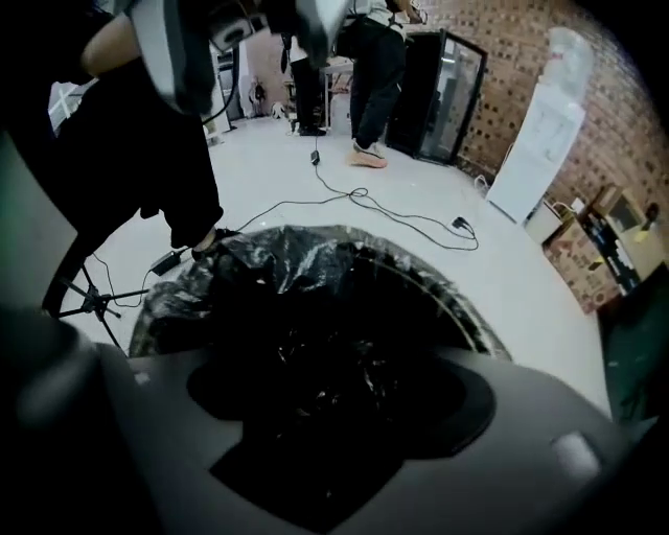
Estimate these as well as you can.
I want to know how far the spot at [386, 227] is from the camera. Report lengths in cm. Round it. 57
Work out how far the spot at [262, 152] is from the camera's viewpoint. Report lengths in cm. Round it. 113
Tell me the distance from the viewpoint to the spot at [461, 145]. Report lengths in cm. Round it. 97
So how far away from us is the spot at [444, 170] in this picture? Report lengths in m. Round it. 1.01
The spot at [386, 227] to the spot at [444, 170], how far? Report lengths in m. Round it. 1.01
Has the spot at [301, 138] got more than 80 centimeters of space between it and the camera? yes
